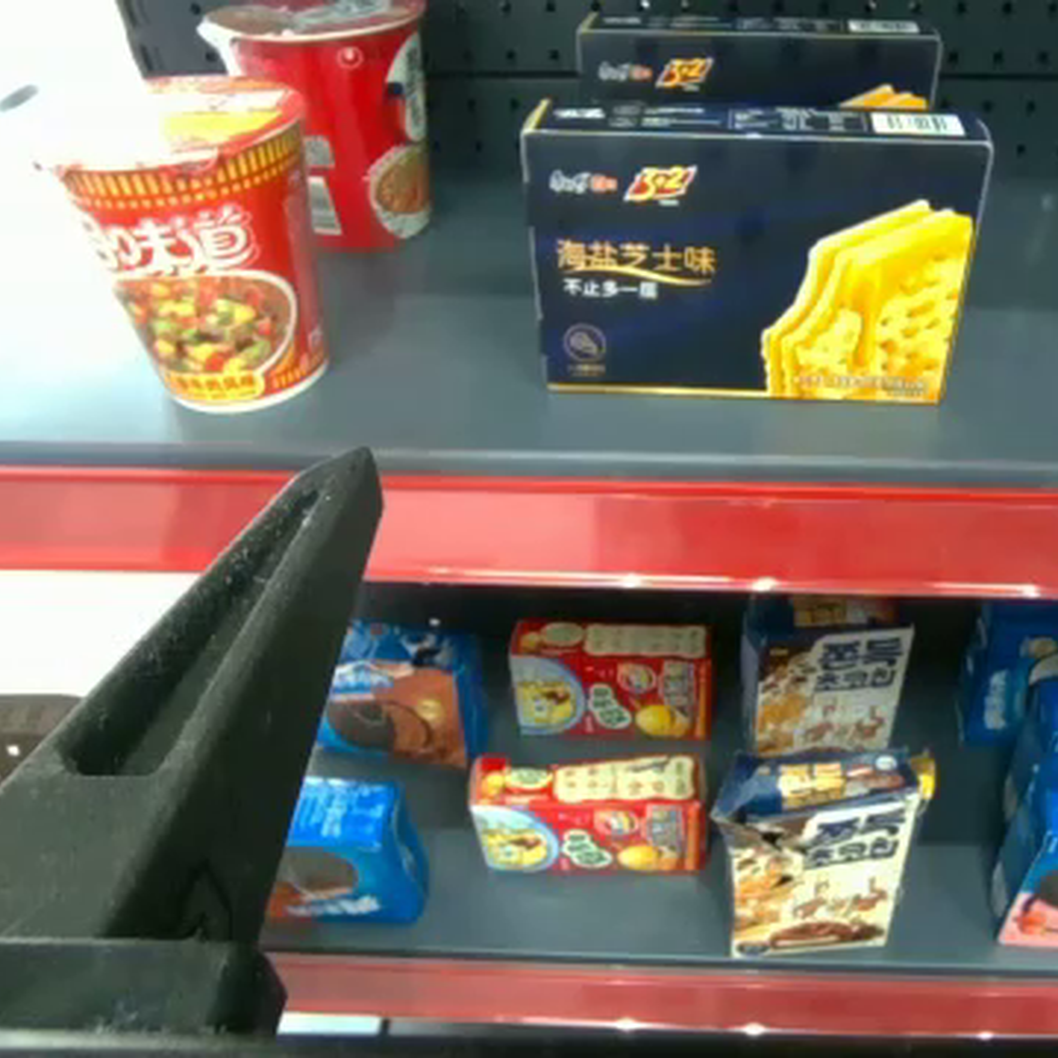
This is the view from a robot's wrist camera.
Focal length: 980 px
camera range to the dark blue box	34.6 centimeters
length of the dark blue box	15.3 centimeters
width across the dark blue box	10.2 centimeters
